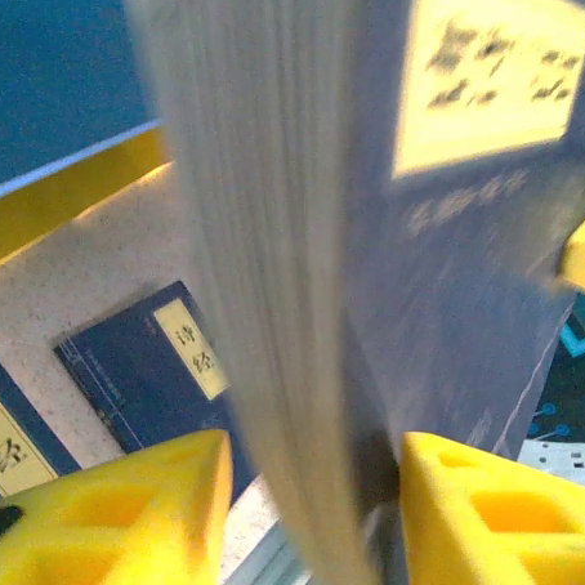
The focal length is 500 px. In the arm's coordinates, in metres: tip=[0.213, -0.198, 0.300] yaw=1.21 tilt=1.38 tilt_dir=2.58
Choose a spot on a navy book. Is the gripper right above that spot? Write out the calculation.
Navy book: at (146, 369)
Where the gripper would land: left of the image
Offset right in the image ≈ 0.080 m
Offset up in the image ≈ 0.200 m
Image right, in the arm's axes = (cos(yaw), sin(yaw)) = (cos(1.21), sin(1.21)) = (0.353, 0.936)
Image up, in the arm's axes = (-sin(yaw), cos(yaw)) = (-0.936, 0.353)
Move = offset right × image right + offset up × image up = 0.080 × (0.353, 0.936) + 0.200 × (-0.936, 0.353) = (-0.159, 0.145) m
Target = tip + move = (0.213, -0.198) + (-0.159, 0.145) = (0.054, -0.053) m
Length of the move = √((-0.159)² + 0.145²) = 0.215 m
Lined up (within 0.02 m)? 0.215 ≥ 0.02, so no
